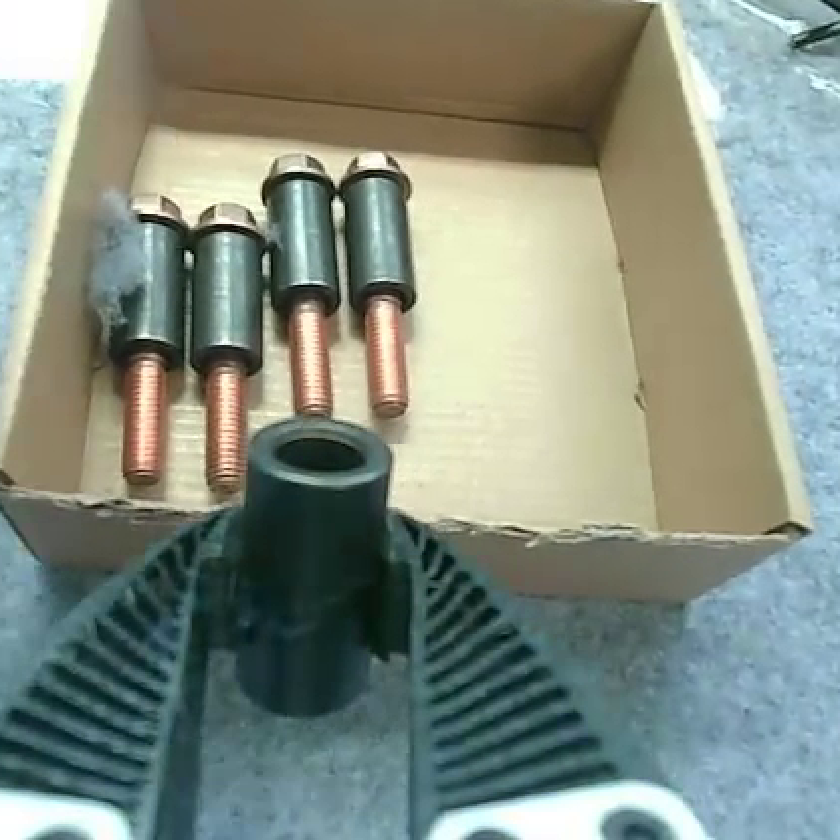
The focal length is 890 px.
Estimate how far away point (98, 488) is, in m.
0.202
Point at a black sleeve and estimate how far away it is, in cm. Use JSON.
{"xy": [317, 506], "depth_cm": 10.3}
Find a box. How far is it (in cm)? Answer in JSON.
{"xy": [692, 226], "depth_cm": 21.5}
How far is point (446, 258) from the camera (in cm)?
24.9
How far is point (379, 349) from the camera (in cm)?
21.9
